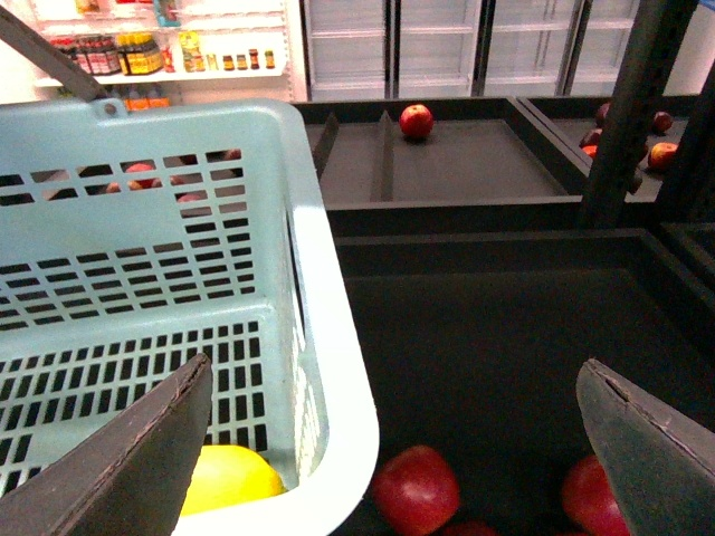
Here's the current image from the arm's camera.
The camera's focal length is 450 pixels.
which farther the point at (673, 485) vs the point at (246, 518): The point at (246, 518)
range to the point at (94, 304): 15 inches
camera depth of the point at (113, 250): 14 inches
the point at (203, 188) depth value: 13 inches
